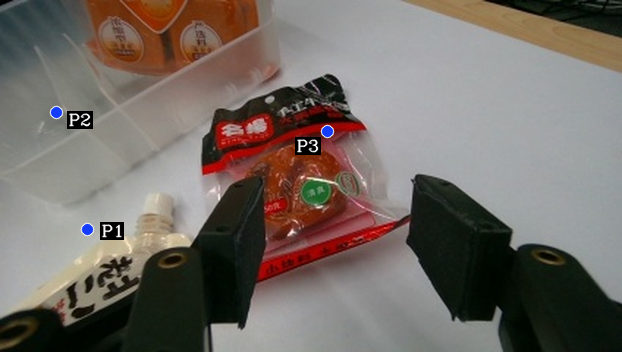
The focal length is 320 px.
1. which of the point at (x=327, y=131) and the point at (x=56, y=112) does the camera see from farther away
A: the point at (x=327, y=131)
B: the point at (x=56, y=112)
B
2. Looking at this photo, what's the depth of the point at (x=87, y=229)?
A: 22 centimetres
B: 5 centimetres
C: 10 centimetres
A
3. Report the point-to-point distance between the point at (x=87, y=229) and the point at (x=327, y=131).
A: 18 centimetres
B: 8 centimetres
A
